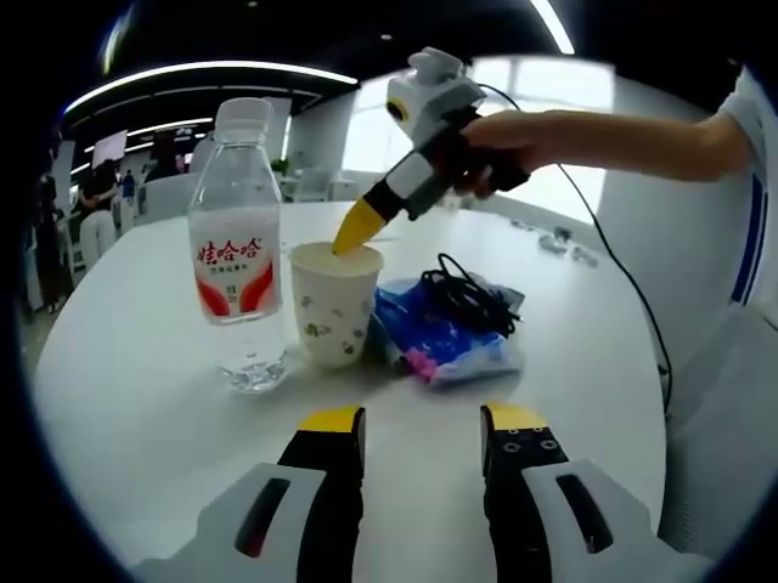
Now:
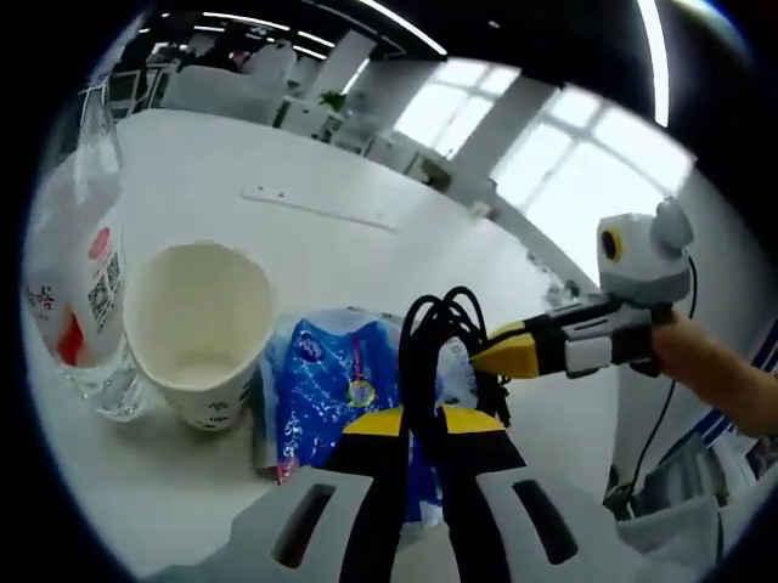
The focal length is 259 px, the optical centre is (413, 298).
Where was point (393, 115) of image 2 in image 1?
[337, 158]
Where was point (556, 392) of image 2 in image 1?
[574, 300]
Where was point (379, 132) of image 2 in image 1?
[333, 178]
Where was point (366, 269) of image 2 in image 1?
[393, 265]
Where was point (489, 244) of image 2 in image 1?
[472, 226]
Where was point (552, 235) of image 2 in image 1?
[524, 197]
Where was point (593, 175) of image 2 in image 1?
hidden
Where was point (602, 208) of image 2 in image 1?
hidden
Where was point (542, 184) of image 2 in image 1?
hidden
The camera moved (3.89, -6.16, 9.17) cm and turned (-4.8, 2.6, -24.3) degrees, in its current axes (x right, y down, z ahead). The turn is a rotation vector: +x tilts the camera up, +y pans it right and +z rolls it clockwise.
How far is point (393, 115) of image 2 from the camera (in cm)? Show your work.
Same point in image 1: (337, 158)
Lens distortion: too large to triangulate
Estimated depth ≈ 348.9 cm
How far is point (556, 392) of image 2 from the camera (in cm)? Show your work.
Same point in image 1: (574, 300)
Lens distortion: too large to triangulate
Estimated depth ≈ 35.0 cm
